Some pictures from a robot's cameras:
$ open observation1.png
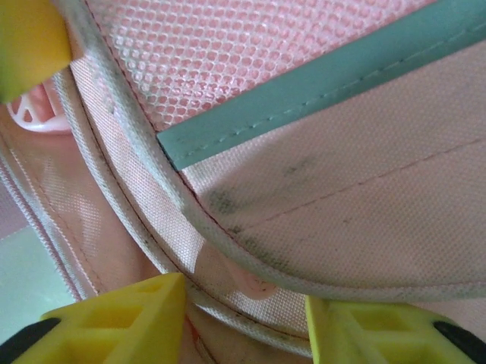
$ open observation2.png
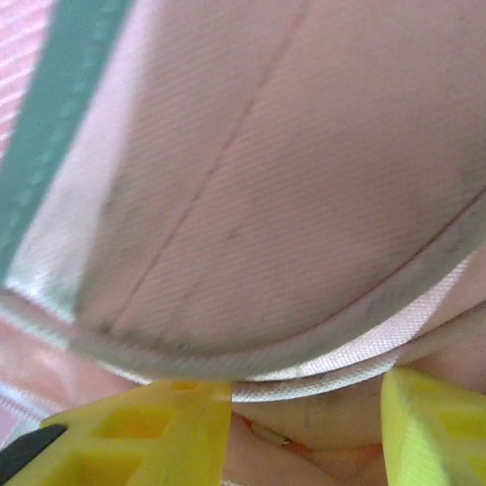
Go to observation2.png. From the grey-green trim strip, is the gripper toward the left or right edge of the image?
Right.
